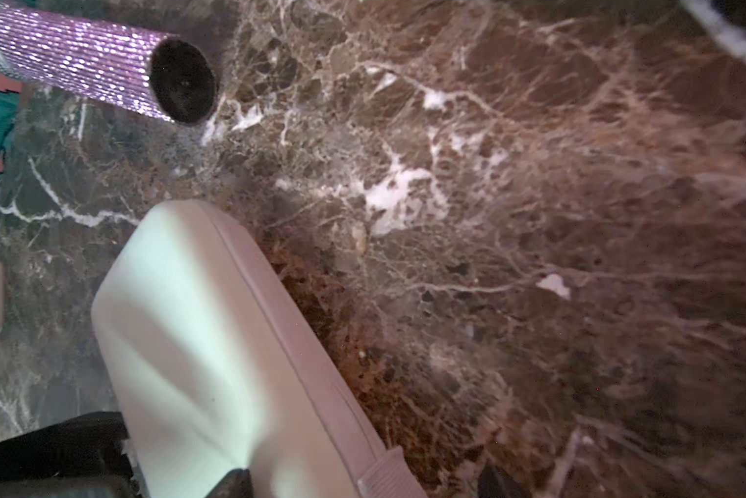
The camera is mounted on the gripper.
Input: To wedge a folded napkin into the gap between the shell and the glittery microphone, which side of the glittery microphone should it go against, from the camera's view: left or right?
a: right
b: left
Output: a: right
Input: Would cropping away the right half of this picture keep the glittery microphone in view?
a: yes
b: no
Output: a: yes
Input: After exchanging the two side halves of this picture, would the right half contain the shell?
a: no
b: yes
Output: b: yes
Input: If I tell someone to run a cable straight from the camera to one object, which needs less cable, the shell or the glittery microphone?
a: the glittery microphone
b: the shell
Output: b: the shell
